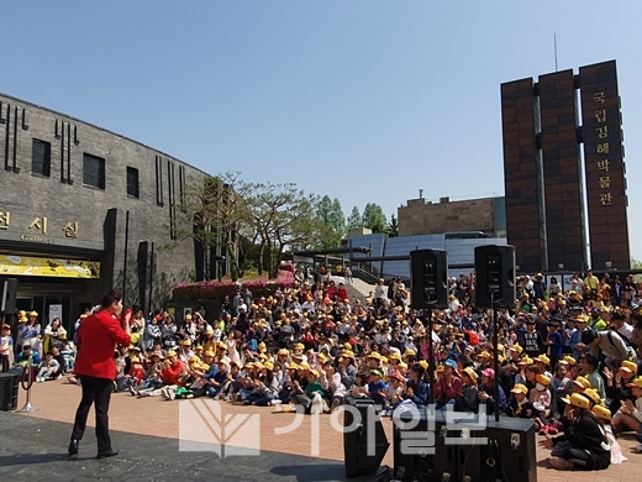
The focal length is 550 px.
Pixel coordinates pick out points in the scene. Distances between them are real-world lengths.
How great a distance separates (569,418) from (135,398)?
29.7 ft

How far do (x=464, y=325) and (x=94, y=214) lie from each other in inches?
658

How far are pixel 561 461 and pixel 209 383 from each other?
26.3 ft

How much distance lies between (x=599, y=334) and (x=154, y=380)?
9.59m

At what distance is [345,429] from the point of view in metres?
5.60

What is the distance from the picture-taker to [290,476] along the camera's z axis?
560cm

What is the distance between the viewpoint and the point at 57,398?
1194 centimetres

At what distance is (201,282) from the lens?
26.9 m

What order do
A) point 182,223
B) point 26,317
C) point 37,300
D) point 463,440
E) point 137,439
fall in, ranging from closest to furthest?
point 463,440
point 137,439
point 26,317
point 37,300
point 182,223

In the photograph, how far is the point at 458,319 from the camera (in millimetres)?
15120

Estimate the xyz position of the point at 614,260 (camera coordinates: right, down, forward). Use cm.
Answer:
(1324, 87, 2450)

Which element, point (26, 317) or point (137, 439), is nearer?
point (137, 439)

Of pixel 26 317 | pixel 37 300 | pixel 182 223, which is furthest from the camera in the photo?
pixel 182 223

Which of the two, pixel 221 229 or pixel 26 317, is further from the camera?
pixel 221 229

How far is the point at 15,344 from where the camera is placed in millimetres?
16759

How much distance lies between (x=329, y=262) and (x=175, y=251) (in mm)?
12165

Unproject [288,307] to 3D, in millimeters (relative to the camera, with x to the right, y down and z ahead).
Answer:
(-1169, 2371, 19719)

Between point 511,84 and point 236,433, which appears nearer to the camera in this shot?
point 236,433

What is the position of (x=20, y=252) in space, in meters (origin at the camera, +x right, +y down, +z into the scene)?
(-11.45, 0.45, 21.19)

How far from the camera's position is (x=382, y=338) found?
13804mm

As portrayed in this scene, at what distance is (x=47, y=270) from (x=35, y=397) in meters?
11.5

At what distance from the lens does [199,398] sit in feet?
39.6

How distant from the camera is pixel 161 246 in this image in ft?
88.4
